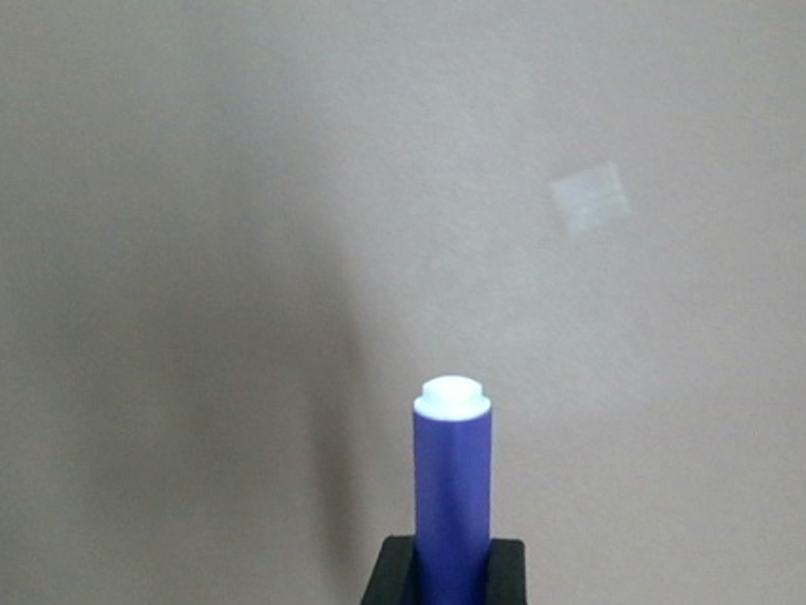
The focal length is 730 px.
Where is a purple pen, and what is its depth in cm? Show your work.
Location: (451, 411)
Endpoints: (419, 563), (484, 563)
Size in pixels = 484 - 419 = 65 px
Real size ~ 1.3 cm
Depth = focal length * real size / size in pixels = 730 * 1.3 / 65 = 14.6 cm
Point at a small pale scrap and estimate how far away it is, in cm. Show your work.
Location: (590, 196)
Endpoints: (557, 210), (622, 188)
Size in pixels = sqrt((622 - 557)**2 + (210 - 188)**2) = 69 px
Real size ~ 2.9 cm
Depth = focal length * real size / size in pixels = 730 * 2.9 / 69 = 30.7 cm
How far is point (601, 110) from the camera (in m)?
0.305
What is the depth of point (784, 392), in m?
0.330
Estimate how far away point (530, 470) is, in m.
0.316
